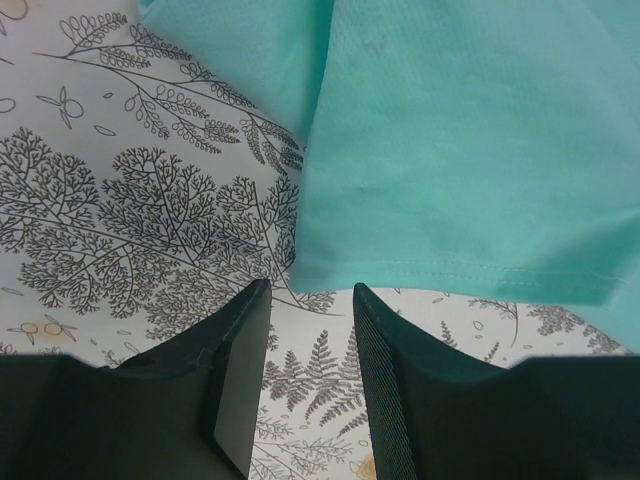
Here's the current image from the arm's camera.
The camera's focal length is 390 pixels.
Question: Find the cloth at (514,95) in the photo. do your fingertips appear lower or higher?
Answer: Lower

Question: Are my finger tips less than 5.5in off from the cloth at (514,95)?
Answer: Yes

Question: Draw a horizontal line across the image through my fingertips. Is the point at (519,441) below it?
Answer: Yes

